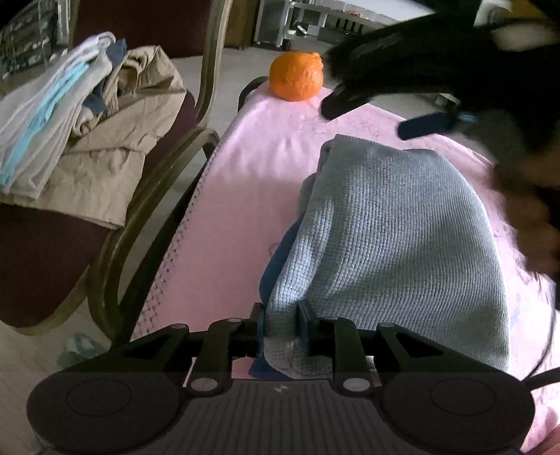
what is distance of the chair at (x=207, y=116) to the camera 13.4 in
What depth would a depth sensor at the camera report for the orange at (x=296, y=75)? 13.9 in
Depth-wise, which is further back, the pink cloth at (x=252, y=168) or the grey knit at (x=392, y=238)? The pink cloth
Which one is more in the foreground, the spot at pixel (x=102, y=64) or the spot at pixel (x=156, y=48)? The spot at pixel (x=102, y=64)
